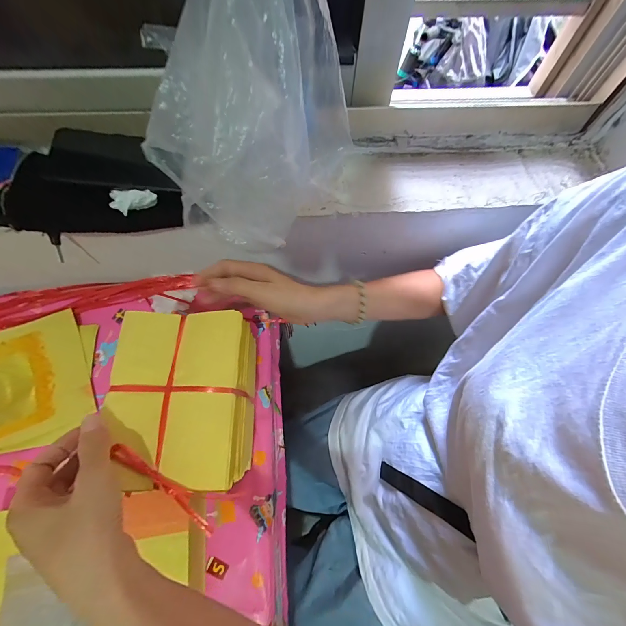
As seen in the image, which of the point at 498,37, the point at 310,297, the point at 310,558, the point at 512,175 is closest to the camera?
the point at 310,297

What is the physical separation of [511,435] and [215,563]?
337 millimetres

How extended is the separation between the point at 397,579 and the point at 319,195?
1.740ft

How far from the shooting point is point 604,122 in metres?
0.386

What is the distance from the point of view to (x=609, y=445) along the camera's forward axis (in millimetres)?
156

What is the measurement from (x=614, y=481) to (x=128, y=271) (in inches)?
21.50

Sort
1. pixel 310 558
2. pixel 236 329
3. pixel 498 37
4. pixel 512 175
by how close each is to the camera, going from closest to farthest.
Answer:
pixel 236 329 → pixel 512 175 → pixel 310 558 → pixel 498 37

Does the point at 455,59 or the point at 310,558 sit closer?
the point at 310,558

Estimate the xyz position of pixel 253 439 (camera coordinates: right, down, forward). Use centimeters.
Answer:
(-7.6, 16.2, 38.5)

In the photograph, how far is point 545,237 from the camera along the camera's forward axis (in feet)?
0.838

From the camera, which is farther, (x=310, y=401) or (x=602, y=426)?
(x=310, y=401)

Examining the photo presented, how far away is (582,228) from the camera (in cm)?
22.5

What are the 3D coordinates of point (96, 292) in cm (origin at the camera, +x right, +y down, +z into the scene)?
(-32.7, -3.2, 45.4)

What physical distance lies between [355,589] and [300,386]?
0.686 m

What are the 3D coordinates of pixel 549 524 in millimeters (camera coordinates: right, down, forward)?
(150, 134, 191)

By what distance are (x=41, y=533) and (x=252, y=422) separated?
0.714 feet

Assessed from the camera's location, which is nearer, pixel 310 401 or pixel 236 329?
pixel 236 329

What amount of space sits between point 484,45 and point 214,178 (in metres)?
1.209

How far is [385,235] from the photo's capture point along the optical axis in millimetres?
422

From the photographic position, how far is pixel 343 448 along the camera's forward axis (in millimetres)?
513

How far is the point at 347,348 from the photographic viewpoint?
0.884 metres

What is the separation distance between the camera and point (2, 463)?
0.367 m

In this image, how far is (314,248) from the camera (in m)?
0.424
